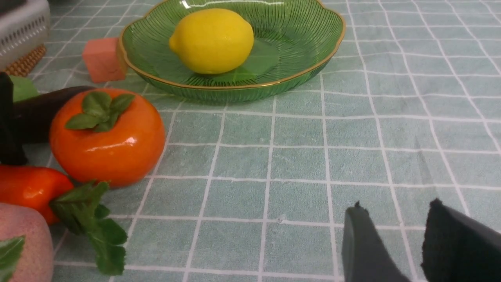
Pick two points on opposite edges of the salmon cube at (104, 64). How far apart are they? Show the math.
Real size ~ 4.7 cm
Edge pixels: (101, 39), (107, 81)
Apparent size = sqrt((107 - 101)**2 + (81 - 39)**2) = 42 px
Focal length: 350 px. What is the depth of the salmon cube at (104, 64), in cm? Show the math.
Distance = focal length * real size / apparent size = 350 * 4.7 / 42 = 39.2 cm
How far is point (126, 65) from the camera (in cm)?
41.3
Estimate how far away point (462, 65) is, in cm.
40.4
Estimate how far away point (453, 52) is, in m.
0.427
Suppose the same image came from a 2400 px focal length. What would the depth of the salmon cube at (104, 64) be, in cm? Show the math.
Distance = focal length * real size / apparent size = 2400 * 4.7 / 42 = 268.6 cm
